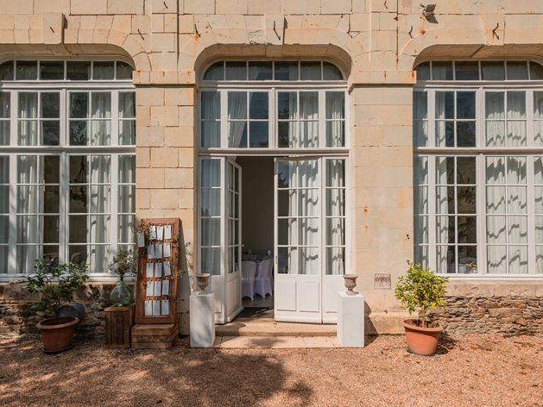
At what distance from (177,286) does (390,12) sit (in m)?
4.26

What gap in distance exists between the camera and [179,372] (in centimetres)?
355

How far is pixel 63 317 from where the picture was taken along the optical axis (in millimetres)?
4242

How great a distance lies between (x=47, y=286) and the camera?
4.19 meters

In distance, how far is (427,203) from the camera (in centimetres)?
474

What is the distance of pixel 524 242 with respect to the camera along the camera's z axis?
4728mm

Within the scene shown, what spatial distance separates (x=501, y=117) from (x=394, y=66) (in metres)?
1.64

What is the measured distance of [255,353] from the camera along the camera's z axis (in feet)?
13.1

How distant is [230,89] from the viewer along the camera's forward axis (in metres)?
4.83

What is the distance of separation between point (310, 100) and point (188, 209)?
2.15 metres

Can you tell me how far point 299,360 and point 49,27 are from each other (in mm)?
4906

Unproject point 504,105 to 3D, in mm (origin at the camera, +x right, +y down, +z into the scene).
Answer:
(3079, -1295, 4803)

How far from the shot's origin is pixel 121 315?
4071mm

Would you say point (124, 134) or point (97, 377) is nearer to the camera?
point (97, 377)

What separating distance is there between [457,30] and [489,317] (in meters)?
3.59

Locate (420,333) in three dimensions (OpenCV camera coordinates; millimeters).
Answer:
(1611, 1401, 3931)

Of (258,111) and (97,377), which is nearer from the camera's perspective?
(97,377)

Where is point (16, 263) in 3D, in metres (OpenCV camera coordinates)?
(-3.28, 0.77, 4.71)

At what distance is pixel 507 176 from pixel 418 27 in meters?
2.25

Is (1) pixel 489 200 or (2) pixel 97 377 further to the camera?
(1) pixel 489 200

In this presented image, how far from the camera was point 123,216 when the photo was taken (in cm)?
475
